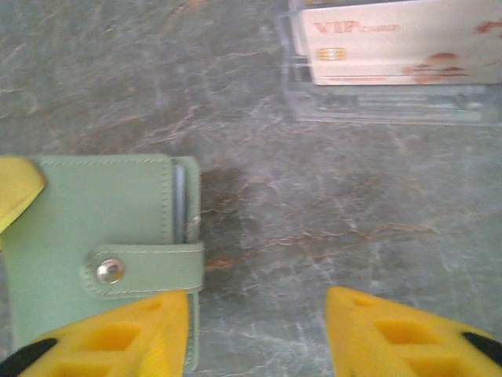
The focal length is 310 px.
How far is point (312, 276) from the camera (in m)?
0.17
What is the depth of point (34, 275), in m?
0.13
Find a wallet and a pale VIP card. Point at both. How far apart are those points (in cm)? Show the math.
Wallet: at (105, 239), depth ≈ 13.4 cm
Pale VIP card: at (422, 41), depth ≈ 12.1 cm
Difference across the image ≈ 15.5 cm
Depth difference = 13.4 − 12.1 = 1.3 cm
Total distance = √(difference across the image² + depth difference²) = √(15.5² + 1.3²) = 15.6 cm
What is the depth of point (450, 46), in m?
0.12
